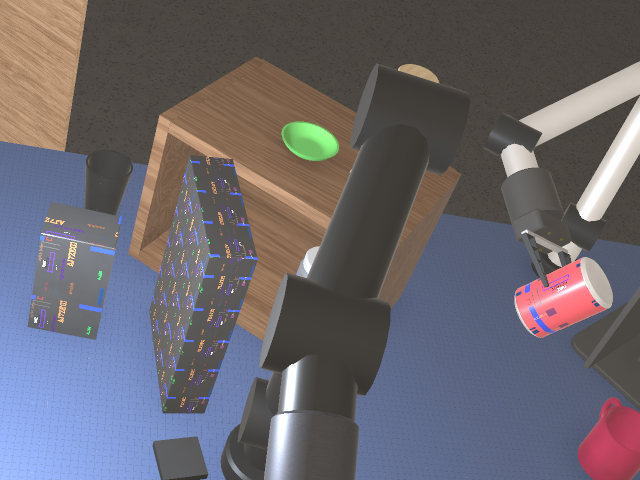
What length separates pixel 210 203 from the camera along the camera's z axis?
107.6 cm

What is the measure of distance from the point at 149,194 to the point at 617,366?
78.3 cm

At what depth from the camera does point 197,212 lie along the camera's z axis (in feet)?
3.53

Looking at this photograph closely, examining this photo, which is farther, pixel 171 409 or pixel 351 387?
pixel 171 409

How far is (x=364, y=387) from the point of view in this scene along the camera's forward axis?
0.73 metres

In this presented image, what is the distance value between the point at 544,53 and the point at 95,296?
3214mm

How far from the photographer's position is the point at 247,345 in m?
1.31

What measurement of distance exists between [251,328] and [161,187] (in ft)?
0.77

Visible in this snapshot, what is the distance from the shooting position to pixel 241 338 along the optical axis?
131.9 cm

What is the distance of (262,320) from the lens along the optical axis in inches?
52.44

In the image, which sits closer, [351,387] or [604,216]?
[351,387]

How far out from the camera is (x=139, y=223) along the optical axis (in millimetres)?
1335

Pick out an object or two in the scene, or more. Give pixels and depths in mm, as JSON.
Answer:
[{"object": "mug", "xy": [606, 450], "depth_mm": 1287}, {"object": "cup", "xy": [106, 188], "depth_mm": 1348}]

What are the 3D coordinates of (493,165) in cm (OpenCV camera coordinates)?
(59.4, -25.5, 322.2)

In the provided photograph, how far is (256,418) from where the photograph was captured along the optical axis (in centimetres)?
106.3

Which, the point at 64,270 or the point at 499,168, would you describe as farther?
the point at 499,168

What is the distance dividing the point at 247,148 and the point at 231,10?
94.11 inches

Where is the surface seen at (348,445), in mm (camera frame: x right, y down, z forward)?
(21, 152, 698)
